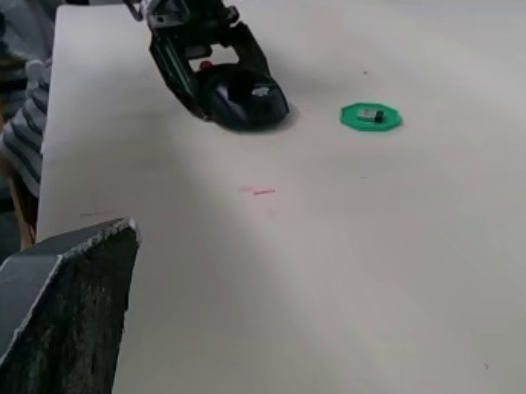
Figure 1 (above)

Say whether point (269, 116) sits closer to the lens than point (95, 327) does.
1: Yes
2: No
2: No
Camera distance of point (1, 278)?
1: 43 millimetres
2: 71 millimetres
2: 71 millimetres
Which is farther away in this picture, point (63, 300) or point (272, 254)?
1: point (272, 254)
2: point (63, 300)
1: point (272, 254)
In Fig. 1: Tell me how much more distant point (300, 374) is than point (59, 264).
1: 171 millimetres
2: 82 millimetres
1: 171 millimetres
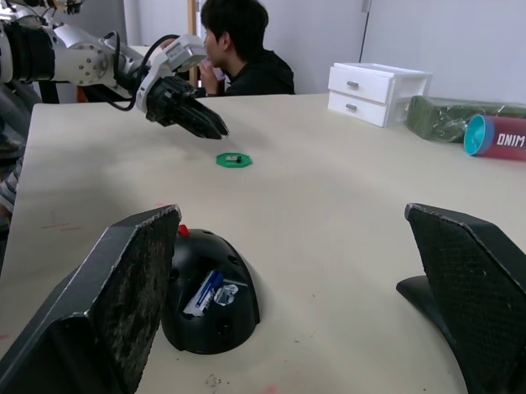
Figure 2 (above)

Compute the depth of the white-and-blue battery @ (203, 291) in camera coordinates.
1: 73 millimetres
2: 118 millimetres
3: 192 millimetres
3: 192 millimetres
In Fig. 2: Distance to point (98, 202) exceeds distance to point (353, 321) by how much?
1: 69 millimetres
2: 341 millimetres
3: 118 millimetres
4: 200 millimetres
3: 118 millimetres
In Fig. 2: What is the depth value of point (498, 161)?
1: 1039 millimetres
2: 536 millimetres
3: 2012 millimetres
2: 536 millimetres
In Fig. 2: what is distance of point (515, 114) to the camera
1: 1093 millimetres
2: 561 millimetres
2: 561 millimetres
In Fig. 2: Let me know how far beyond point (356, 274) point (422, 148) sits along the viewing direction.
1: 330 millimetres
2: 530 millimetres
1: 330 millimetres
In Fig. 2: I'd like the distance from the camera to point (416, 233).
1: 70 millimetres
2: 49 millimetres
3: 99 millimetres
3: 99 millimetres
